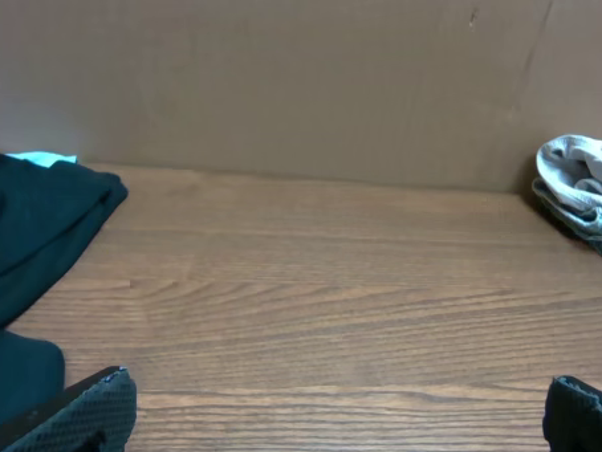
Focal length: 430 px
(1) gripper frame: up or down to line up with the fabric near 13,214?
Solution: Go down.
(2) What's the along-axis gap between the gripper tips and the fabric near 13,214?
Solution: Around 0.294 metres forward.
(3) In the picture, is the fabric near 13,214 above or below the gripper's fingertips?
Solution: The fabric near 13,214 appears above the gripper's fingertips in the picture.
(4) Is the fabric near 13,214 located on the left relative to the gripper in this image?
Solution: Yes.
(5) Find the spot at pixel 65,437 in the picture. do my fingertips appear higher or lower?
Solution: In the picture, the fingertips appear higher than the spot at pixel 65,437.
